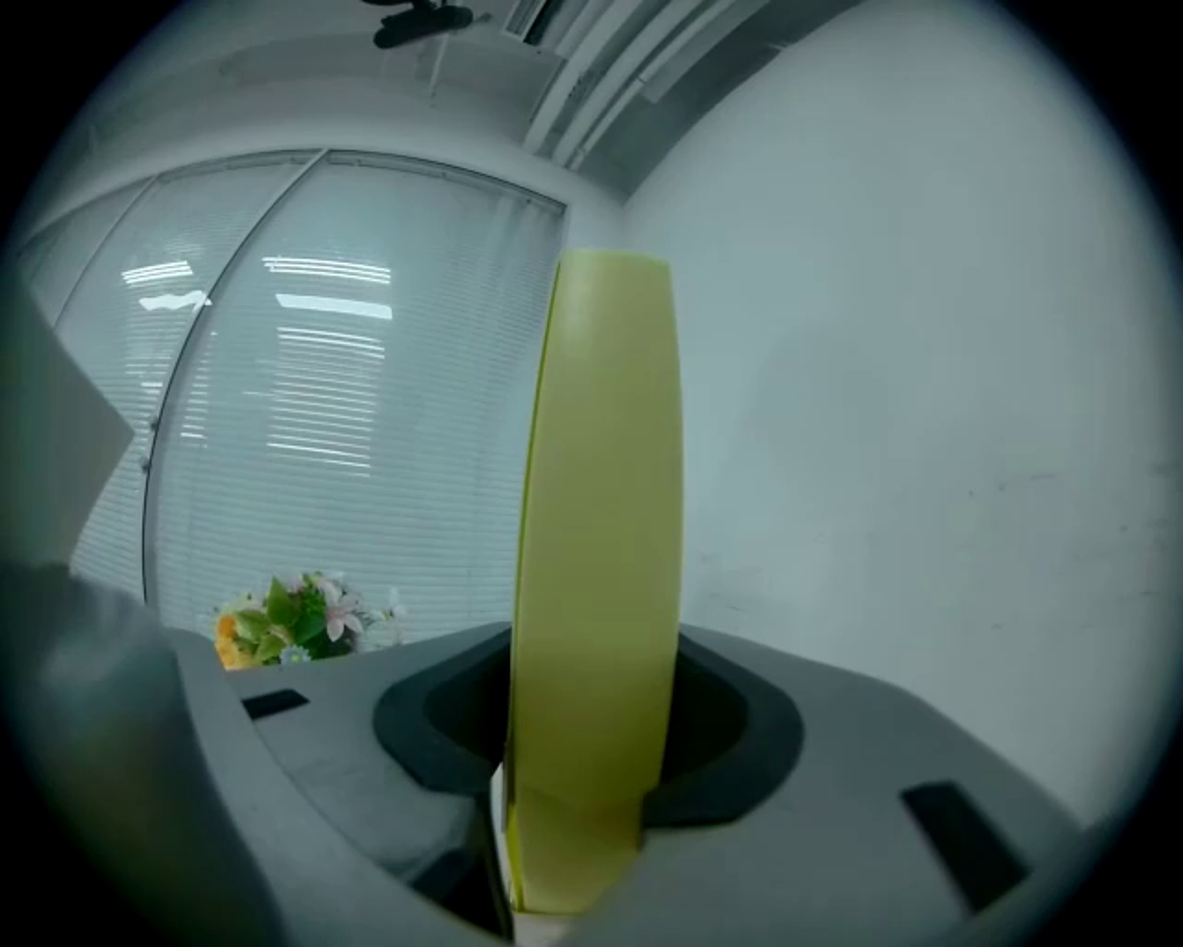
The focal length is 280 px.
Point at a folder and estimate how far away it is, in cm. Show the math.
Location: (603, 557)
Edge pixels: (514, 579), (679, 588)
Span in pixels = sqrt((679 - 514)^2 + (588 - 579)^2) = 165 px
Physical span ≈ 4.6 cm
Depth = focal length * physical span / span in pixels = 280 * 4.6 / 165 = 7.8 cm
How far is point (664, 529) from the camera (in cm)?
7.7
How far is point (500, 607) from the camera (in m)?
0.650
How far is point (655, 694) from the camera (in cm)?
7.0
